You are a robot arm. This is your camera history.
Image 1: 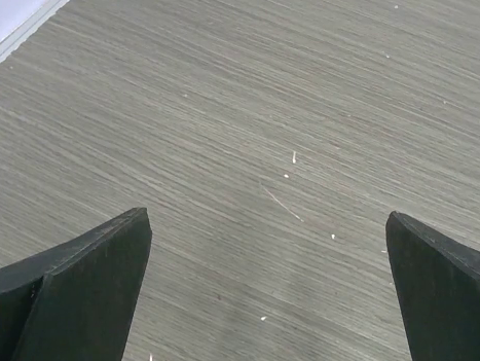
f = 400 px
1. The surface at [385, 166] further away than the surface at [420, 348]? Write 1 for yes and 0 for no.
1
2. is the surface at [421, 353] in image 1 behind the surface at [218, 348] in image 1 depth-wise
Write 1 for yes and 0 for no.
0
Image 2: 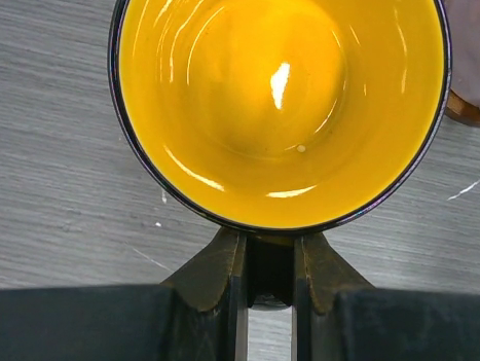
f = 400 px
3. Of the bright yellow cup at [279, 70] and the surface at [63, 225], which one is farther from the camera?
surface at [63, 225]
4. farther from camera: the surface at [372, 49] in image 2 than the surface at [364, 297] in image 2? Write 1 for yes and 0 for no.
1
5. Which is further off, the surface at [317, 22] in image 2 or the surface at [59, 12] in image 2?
surface at [59, 12] in image 2
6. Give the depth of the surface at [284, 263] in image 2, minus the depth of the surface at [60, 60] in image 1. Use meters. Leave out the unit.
-0.219
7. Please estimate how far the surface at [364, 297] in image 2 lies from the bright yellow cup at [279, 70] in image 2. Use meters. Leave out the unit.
0.104
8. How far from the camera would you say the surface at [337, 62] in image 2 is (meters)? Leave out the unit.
0.130
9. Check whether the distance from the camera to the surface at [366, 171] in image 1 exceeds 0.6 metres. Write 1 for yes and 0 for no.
0
